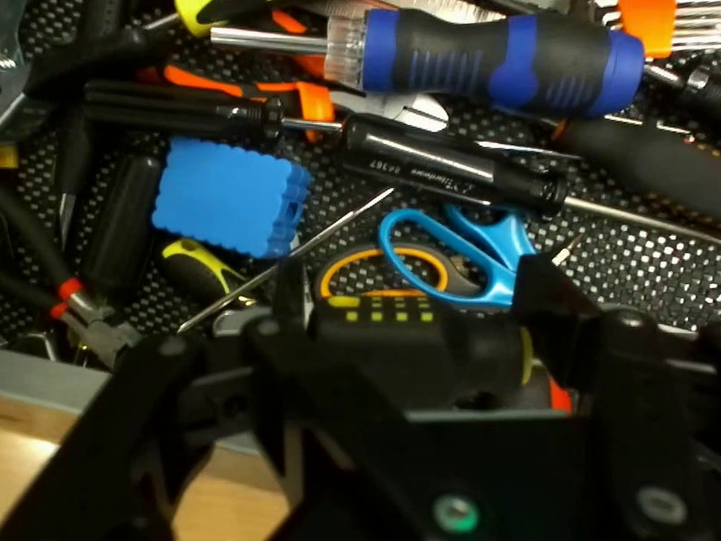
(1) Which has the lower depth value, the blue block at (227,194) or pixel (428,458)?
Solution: pixel (428,458)
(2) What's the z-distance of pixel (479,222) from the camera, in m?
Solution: 0.288 meters
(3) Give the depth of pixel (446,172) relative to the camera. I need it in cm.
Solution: 26.5 centimeters
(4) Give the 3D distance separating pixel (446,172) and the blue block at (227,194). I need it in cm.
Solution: 10.9 centimeters
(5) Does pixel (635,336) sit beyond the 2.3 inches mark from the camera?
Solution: yep
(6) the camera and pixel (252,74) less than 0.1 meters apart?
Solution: nope
